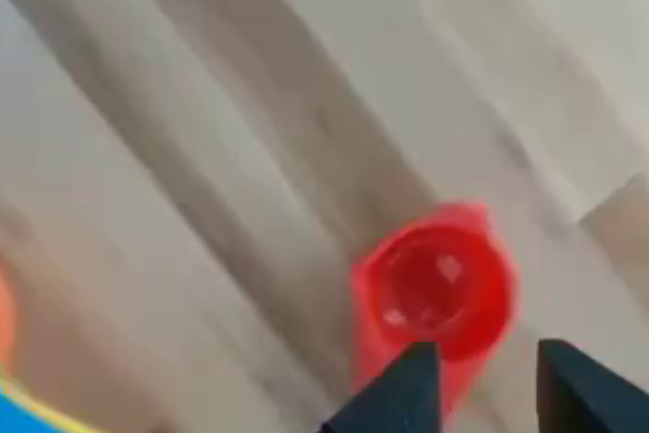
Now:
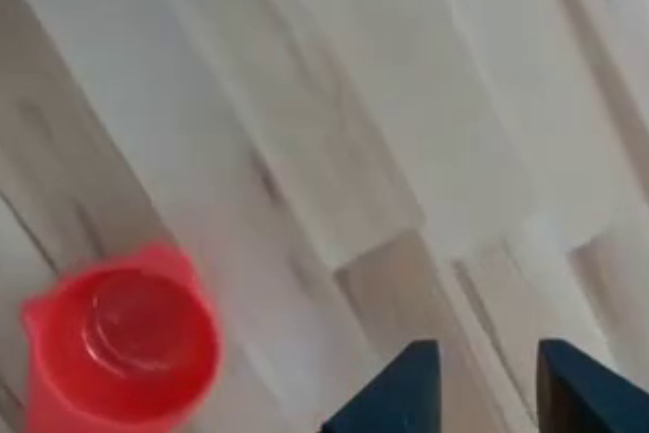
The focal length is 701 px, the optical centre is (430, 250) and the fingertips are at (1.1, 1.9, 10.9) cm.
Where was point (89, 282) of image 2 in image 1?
[402, 242]
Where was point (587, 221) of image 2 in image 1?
out of view
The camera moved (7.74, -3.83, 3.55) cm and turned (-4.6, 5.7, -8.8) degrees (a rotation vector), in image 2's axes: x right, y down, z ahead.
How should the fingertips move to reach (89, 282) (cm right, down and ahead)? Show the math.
In image 1: (402, 242)
Lens distortion: small
Corrected for the turn = (402, 242) rotated by (4.6, -5.7, 8.8) degrees = (338, 176)
Parallax in x = 338 - 89 = 249 px
Pixels from centre = 338 - 430 = -92 px
Depth = (focal length * move right - pixels from centre * move ahead) / parallax = (701 * 7.74 - (-92) * 3.55) / 249 = (5425.74 - (-326.6)) / 249 = 5752.34 / 249 = 23.1 cm
Right of the camera = (x - centre x) * depth / focal length = (89 - 430) * 23.1 / 701 = -11.2 cm
Down from the camera = (y - centre y) * depth / focal length = (282 - 250) * 23.1 / 701 = 1.1 cm
From the fingertips = (right, down, depth) - fingertips = (-11.2, 1.1, 23.1) - (1.1, 1.9, 10.9) = (-12.3, -0.8, 12.2) cm
Between the fingers? no
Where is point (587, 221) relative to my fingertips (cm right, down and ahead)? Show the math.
In image 1: out of view, so can't triangulate
Depth ~ 30.3 cm
Right of the camera = (x - centre x) * depth / focal length = (587 - 430) * 30.3 / 701 = 6.8 cm
Down from the camera = (y - centre y) * depth / focal length = (221 - 250) * 30.3 / 701 = -1.3 cm
From the fingertips = (right, down, depth) - fingertips = (6.8, -1.3, 30.3) - (1.1, 1.9, 10.9) = (5.7, -3.2, 19.4) cm
Between the fingers? no
